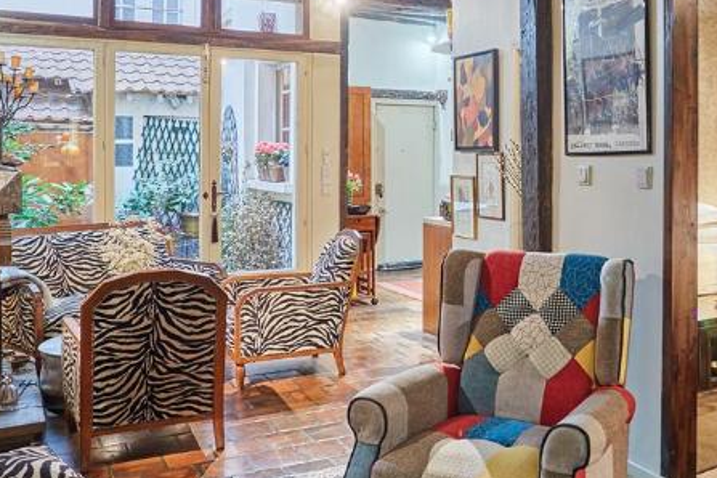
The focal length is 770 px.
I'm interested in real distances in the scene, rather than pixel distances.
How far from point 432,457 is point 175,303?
1.57m

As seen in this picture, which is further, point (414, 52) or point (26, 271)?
point (414, 52)

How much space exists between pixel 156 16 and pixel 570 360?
5399 mm

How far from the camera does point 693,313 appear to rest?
9.72 ft

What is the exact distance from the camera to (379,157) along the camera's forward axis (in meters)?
9.33

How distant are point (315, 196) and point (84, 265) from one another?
2.29 meters

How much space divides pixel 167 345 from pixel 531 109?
6.48 feet

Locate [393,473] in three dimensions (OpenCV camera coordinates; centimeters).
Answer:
(14, 75, 261)

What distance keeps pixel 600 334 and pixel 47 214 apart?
207 inches

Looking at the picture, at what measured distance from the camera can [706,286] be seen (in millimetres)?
3413

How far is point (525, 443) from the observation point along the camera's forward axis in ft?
8.49

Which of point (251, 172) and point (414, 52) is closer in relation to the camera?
point (251, 172)

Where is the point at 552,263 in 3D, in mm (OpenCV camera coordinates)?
(760, 97, 2941)

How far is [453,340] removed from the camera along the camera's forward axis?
310 cm

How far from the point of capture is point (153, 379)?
3.78 meters

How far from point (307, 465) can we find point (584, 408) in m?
1.54

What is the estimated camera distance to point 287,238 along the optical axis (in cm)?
754

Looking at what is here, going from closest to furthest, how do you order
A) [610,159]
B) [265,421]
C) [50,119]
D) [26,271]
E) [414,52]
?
[610,159] → [265,421] → [26,271] → [50,119] → [414,52]

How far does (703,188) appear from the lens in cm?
345

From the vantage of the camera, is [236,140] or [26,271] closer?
[26,271]

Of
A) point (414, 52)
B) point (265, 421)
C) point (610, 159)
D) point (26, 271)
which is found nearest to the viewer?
point (610, 159)

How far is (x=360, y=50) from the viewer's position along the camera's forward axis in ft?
30.5

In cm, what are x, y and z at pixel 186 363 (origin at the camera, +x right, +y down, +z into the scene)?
(-72, 54, 378)
